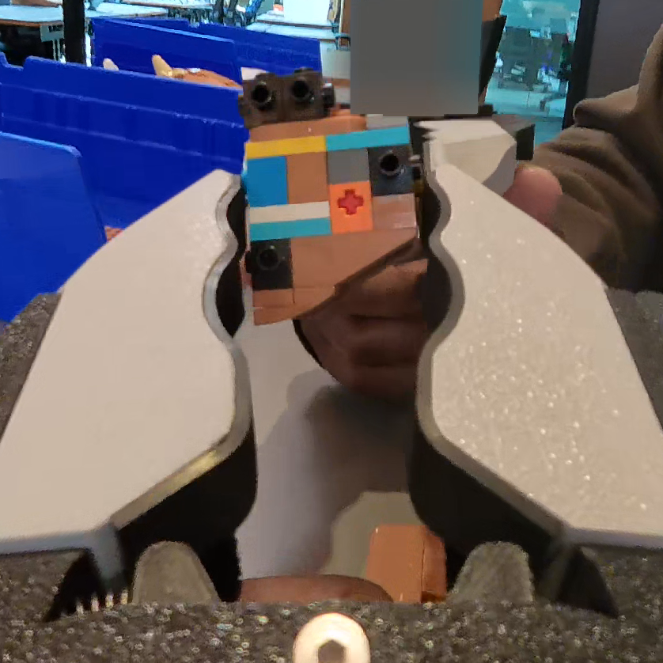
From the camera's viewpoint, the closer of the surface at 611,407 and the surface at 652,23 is the surface at 611,407.
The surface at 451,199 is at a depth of 11.1 cm.
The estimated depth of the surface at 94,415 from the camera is 7.8 cm.
